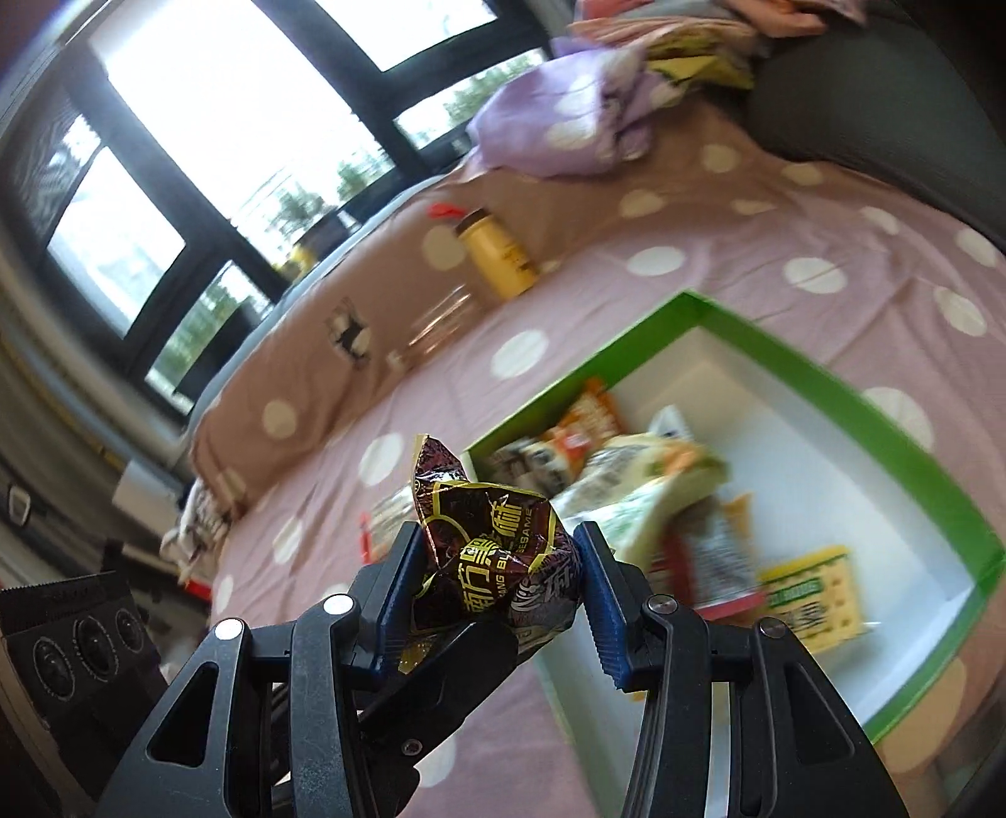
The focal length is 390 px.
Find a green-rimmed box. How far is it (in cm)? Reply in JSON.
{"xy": [829, 470], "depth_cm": 17.1}
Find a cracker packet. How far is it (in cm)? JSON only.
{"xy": [501, 552], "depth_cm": 8.7}
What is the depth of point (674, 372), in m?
0.273
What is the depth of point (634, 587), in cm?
8.0
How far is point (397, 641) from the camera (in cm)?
7.4
